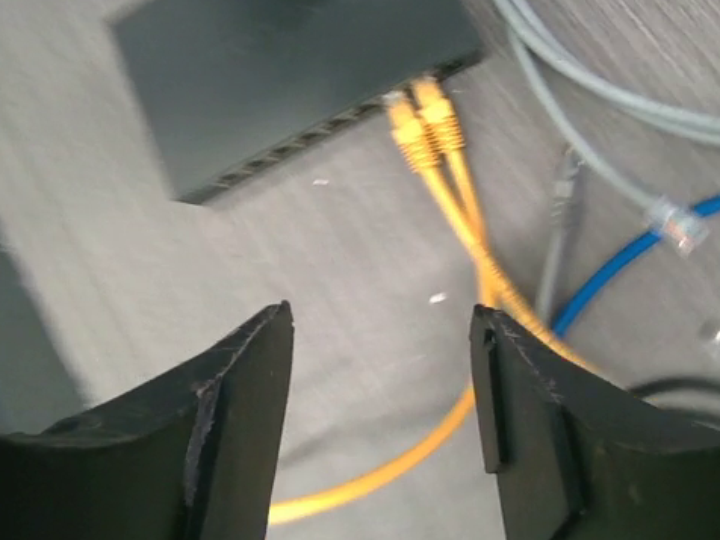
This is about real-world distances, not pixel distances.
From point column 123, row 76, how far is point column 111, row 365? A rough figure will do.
about 0.16 meters
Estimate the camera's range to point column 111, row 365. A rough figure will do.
about 0.33 meters
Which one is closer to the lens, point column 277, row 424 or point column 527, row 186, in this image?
point column 277, row 424
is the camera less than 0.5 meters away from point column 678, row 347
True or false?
true
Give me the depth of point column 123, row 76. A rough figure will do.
about 0.32 meters
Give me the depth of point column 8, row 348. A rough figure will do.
about 0.35 meters
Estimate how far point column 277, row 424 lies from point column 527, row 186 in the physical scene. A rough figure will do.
about 0.18 meters
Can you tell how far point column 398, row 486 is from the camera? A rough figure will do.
about 0.28 meters
